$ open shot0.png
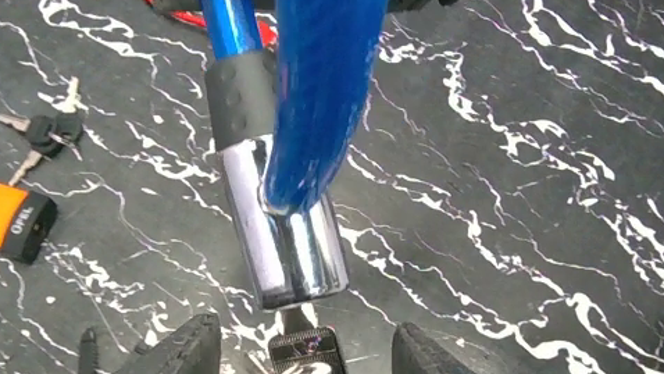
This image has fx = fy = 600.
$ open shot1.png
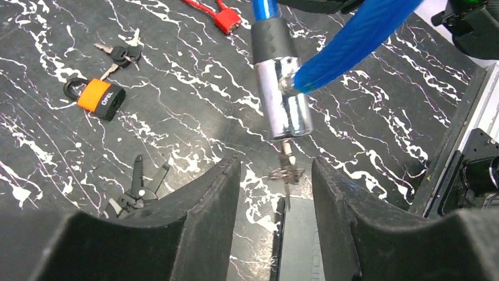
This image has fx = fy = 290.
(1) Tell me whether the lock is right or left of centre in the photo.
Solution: Left
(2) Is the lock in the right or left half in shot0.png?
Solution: Left
